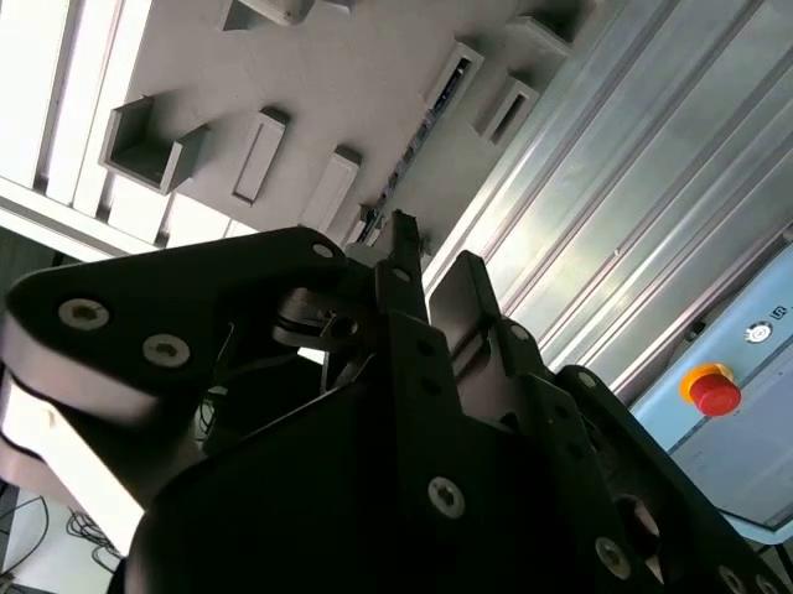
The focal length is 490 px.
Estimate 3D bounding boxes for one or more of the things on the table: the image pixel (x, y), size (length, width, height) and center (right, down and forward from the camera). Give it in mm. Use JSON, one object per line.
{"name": "gray plastic block", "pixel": [529, 26], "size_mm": [27, 7, 42], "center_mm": [70, -133, 246]}
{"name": "gray plastic block", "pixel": [501, 121], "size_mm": [33, 18, 26], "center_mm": [60, -104, 273]}
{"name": "gray plastic block", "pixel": [128, 150], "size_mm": [43, 36, 37], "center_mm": [-133, -85, 272]}

